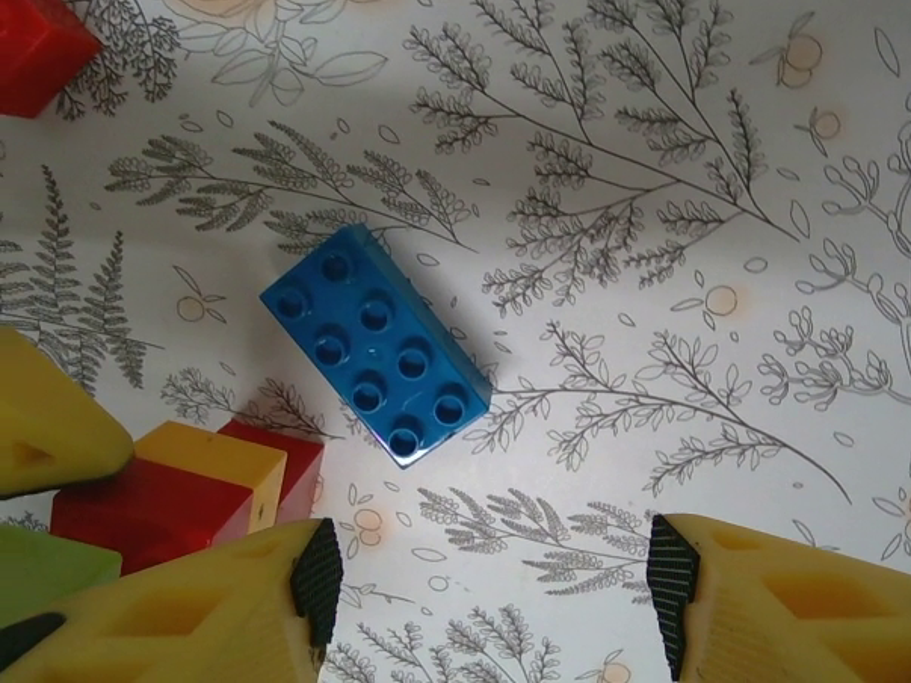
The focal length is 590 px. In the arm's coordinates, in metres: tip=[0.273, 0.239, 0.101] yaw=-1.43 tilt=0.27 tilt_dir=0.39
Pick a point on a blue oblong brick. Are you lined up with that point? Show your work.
Blue oblong brick: pixel (379, 343)
Spot straight below the gripper: (510, 385)
Gap right in the picture ~ -0.035 m
Gap up in the picture ~ 0.018 m
Picture right, in the arm's axes = (cos(yaw), sin(yaw)) = (cos(-1.43), sin(-1.43)) = (0.140, -0.990)
Picture up, in the arm's axes = (-sin(yaw), cos(yaw)) = (0.990, 0.140)
Move = gap right * picture right + gap up * picture up = -0.035 * (0.140, -0.990) + 0.018 * (0.990, 0.140) = (0.013, 0.037) m
Target = tip + move = (0.273, 0.239) + (0.013, 0.037) = (0.286, 0.276) m
Length of the move = sqrt(0.013**2 + 0.037**2) = 0.039 m
Lined up (within 0.02 m)? 0.039 >= 0.02, so no
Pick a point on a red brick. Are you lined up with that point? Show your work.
Red brick: pixel (38, 41)
Spot straight below the gripper: (510, 385)
Gap right in the picture ~ -0.117 m
Gap up in the picture ~ 0.097 m
Picture right, in the arm's axes = (cos(yaw), sin(yaw)) = (cos(-1.43), sin(-1.43)) = (0.140, -0.990)
Picture up, in the arm's axes = (-sin(yaw), cos(yaw)) = (0.990, 0.140)
Move = gap right * picture right + gap up * picture up = -0.117 * (0.140, -0.990) + 0.097 * (0.990, 0.140) = (0.080, 0.129) m
Target = tip + move = (0.273, 0.239) + (0.080, 0.129) = (0.353, 0.368) m
Length of the move = sqrt(0.080**2 + 0.129**2) = 0.152 m
Lined up (within 0.02 m)? 0.152 >= 0.02, so no
